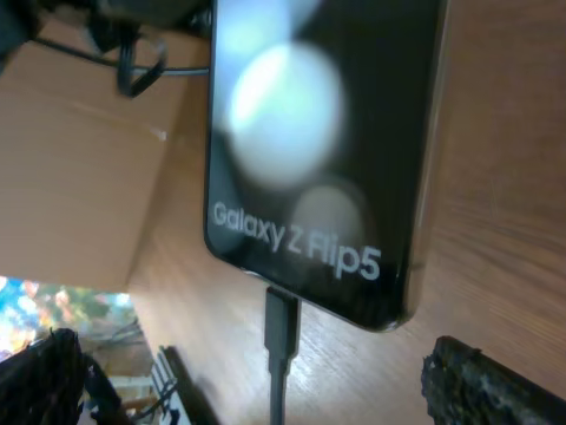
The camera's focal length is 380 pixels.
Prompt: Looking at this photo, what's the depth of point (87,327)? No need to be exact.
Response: about 2458 millimeters

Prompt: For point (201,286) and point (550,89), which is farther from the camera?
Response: point (201,286)

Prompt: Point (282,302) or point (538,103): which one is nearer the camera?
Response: point (282,302)

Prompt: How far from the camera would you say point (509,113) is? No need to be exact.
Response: about 271 millimeters

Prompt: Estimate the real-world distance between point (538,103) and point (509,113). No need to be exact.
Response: about 17 millimeters

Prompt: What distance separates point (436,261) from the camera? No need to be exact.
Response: about 290 millimeters

